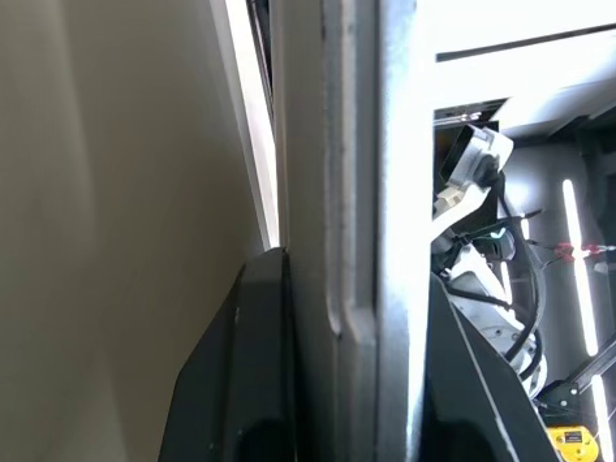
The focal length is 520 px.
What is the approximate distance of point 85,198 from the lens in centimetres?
9.4

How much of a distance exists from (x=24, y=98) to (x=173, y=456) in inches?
2.57

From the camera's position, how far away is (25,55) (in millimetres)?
87

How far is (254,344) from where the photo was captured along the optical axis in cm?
6.6

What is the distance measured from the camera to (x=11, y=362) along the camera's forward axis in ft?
0.245

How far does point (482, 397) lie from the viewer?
6.4 cm

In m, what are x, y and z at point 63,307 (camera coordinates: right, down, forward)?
(-0.041, 0.013, 0.084)

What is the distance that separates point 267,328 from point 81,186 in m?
0.050

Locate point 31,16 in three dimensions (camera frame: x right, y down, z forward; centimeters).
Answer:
(-5.1, -4.0, 9.1)

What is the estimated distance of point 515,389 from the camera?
0.221ft

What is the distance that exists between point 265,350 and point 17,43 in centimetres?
7.0

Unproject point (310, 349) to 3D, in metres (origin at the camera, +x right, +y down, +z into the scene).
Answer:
(0.000, 0.014, 0.063)

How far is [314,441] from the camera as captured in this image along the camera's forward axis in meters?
0.065

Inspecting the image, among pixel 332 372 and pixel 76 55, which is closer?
pixel 332 372

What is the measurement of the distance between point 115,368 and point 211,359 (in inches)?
1.34

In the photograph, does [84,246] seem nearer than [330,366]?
No

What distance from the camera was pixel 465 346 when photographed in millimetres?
71

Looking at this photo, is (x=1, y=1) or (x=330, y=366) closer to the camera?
(x=330, y=366)

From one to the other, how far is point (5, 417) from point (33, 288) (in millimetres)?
19

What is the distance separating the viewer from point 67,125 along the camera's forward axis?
0.094 meters
